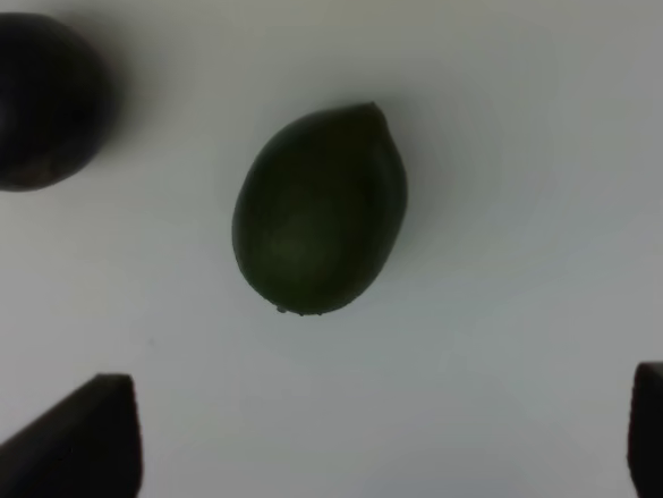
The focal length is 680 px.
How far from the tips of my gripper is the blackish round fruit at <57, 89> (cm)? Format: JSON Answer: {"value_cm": 16.9}
